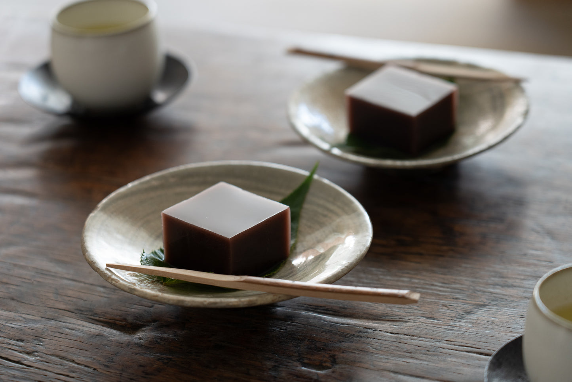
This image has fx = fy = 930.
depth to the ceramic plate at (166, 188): 50 cm
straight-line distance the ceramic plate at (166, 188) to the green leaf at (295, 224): 7 cm
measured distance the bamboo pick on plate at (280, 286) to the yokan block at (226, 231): 5 cm
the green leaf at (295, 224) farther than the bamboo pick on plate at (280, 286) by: 8 cm
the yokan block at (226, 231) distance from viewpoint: 44 cm
